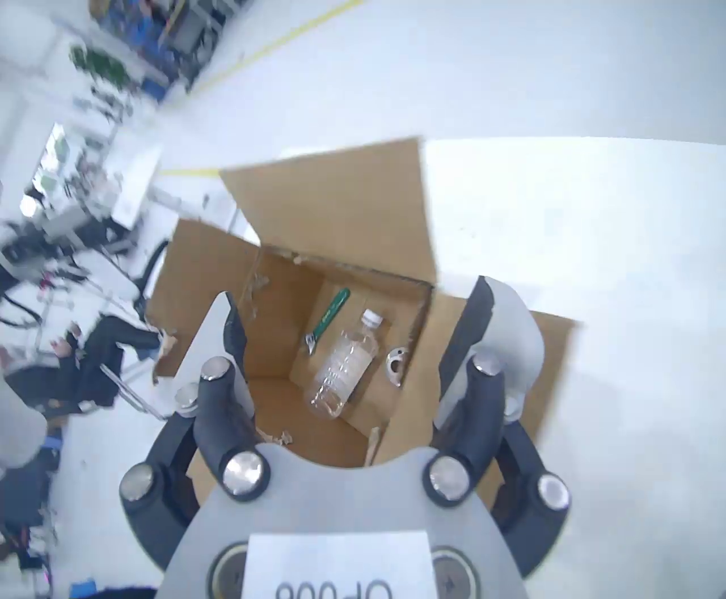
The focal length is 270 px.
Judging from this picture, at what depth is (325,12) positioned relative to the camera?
2.153 meters

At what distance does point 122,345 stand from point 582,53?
9.509ft

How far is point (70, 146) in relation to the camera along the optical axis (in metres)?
4.749

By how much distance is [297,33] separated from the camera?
7.715 feet

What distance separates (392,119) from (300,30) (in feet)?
5.920

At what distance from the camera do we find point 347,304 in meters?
0.489

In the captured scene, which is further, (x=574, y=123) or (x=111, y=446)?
(x=111, y=446)

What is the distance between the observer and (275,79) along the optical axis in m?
2.364

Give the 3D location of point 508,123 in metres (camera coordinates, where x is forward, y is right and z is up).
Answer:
(1.038, 0.601, 0.634)

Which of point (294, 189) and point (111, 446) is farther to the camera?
point (111, 446)

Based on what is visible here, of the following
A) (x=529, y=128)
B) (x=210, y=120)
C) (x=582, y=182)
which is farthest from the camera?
(x=210, y=120)

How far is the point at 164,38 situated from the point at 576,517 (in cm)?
615.6

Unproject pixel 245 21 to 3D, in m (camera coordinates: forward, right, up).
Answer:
(3.358, -1.443, 3.448)

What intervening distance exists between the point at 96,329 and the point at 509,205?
2.325 meters

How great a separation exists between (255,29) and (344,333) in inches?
165.44

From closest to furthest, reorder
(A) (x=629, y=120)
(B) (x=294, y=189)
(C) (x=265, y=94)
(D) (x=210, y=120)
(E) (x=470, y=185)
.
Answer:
1. (B) (x=294, y=189)
2. (E) (x=470, y=185)
3. (A) (x=629, y=120)
4. (C) (x=265, y=94)
5. (D) (x=210, y=120)

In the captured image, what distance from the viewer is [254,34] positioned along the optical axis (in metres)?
3.007

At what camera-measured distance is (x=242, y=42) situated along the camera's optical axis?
10.458ft

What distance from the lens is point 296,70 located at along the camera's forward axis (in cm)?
218.4

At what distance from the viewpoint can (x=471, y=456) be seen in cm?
6.3

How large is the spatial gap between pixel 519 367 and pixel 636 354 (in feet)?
0.946

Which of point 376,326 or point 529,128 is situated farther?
point 529,128

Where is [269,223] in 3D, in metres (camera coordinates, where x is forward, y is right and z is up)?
(0.347, -0.111, 0.078)
